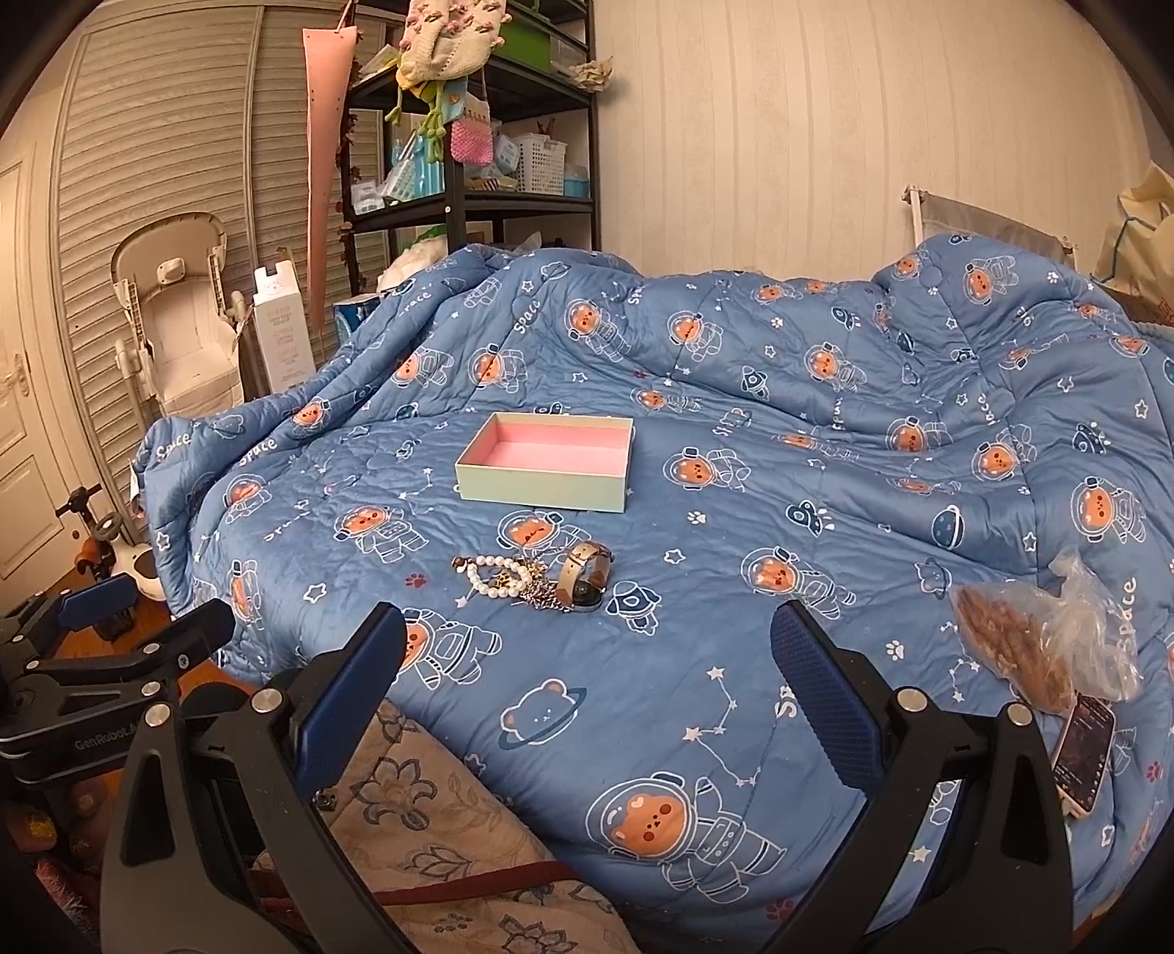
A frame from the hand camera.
<question>How big is the wristwatch along its longest side?
A. 1.5 in B. 2.5 in</question>
<answer>B.</answer>
